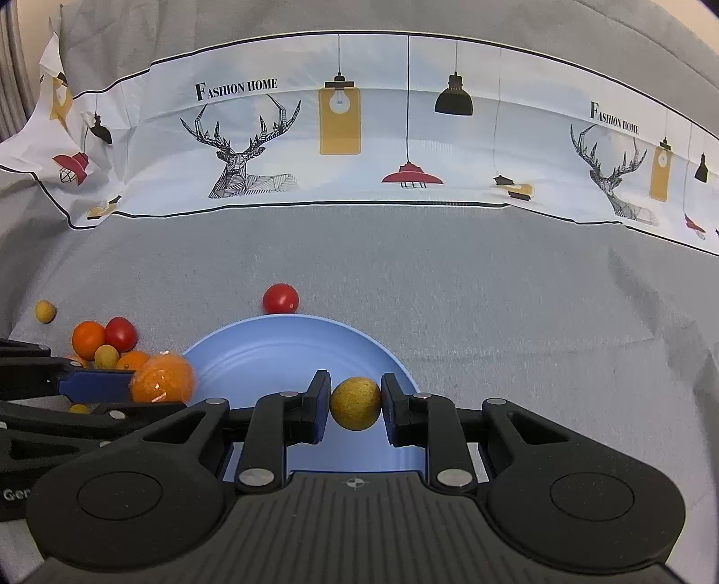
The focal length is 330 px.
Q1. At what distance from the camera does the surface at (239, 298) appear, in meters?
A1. approximately 0.306 meters

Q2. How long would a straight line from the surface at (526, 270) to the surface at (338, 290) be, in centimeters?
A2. approximately 19.9 centimeters

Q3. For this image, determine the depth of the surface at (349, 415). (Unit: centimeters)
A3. approximately 12.8 centimeters

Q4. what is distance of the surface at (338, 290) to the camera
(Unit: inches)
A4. approximately 12.2 inches

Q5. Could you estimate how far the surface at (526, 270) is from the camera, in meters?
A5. approximately 0.325 meters

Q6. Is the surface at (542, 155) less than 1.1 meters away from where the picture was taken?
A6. yes

